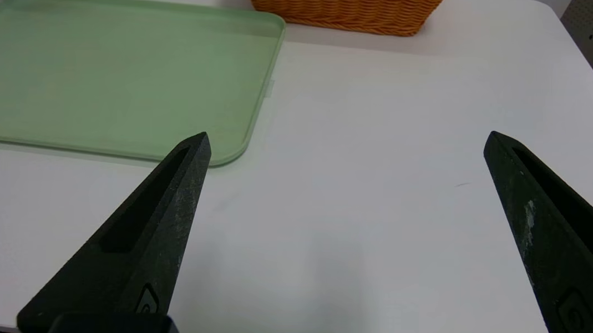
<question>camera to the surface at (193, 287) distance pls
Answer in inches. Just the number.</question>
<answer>10</answer>
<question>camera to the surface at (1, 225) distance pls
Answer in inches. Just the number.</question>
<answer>11</answer>
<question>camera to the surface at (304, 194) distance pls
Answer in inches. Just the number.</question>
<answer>12</answer>
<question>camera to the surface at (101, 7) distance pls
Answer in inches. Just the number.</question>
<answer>20</answer>
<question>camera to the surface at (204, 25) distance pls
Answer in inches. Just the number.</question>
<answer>19</answer>
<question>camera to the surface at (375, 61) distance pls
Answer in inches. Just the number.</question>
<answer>17</answer>
